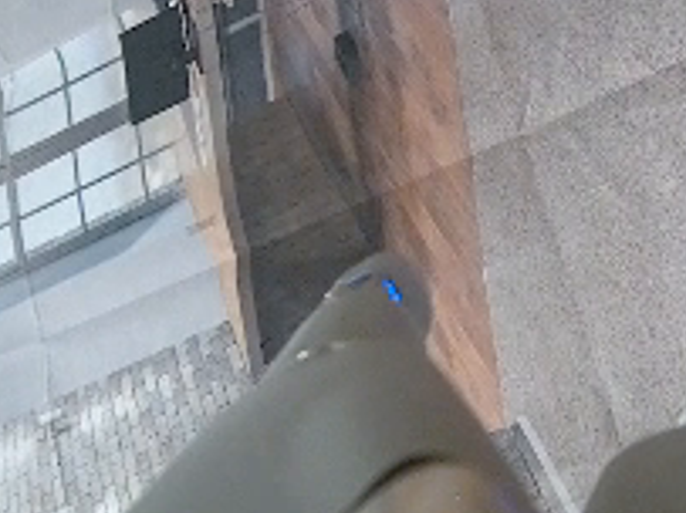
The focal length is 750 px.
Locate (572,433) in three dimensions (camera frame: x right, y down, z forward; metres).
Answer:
(0.140, 0.104, 0.464)

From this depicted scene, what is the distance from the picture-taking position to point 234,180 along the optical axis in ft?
2.04

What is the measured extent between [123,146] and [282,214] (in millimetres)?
155

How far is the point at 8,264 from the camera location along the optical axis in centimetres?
72.8

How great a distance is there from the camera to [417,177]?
0.54 metres

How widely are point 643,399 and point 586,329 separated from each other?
55mm

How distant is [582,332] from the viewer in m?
0.47

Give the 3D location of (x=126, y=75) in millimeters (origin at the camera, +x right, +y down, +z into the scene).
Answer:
(-157, -135, 688)

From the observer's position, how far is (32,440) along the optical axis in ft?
2.28

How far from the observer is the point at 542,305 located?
48.2cm

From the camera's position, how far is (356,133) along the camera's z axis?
570 mm

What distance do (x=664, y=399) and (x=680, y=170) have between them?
0.437ft

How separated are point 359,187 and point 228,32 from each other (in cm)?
16.8

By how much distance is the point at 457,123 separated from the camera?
527 mm

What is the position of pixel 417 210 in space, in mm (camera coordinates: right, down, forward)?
(52, -29, 538)

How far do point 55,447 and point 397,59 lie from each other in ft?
1.20

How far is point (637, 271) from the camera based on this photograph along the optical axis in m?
0.45

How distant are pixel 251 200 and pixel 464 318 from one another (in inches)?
7.43
